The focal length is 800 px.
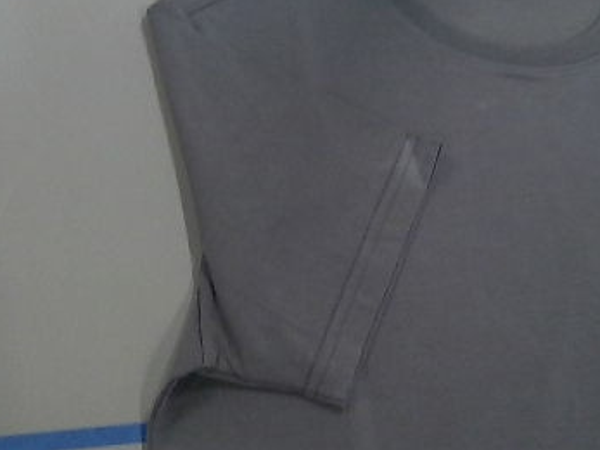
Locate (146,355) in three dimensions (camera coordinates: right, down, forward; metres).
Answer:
(-0.078, 0.066, 0.405)

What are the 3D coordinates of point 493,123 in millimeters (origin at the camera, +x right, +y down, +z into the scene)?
(119, -62, 496)

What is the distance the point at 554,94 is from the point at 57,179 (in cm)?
30.6

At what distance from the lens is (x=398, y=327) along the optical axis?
43.2cm

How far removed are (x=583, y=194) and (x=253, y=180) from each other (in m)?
0.200

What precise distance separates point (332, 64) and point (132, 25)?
0.120m

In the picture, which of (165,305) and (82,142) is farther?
(82,142)

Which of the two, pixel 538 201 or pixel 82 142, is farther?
pixel 538 201

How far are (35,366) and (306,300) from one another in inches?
5.57

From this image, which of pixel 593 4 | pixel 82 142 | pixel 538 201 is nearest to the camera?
pixel 82 142

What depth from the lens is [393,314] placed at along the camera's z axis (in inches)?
17.10

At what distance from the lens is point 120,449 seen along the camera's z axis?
0.385 m

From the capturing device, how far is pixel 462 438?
0.413 metres

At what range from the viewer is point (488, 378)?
42.8 cm

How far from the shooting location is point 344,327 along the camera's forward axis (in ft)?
1.400

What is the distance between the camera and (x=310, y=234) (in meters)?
0.445

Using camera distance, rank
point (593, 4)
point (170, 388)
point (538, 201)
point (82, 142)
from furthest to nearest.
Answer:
1. point (593, 4)
2. point (538, 201)
3. point (82, 142)
4. point (170, 388)

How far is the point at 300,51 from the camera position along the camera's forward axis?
49.4 cm

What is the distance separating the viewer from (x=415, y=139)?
0.482 metres

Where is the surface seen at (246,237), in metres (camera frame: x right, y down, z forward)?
(-0.029, 0.007, 0.438)

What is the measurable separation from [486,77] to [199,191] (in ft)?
0.651

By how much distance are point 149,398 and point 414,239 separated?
0.170m

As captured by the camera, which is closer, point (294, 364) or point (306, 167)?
point (294, 364)
